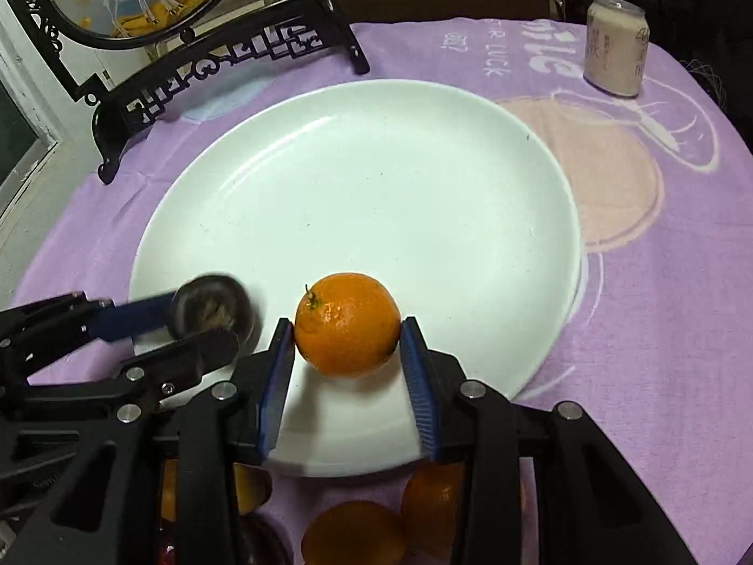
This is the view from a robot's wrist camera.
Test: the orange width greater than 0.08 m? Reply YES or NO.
NO
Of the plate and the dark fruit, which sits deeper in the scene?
plate
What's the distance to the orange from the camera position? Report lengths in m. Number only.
0.111
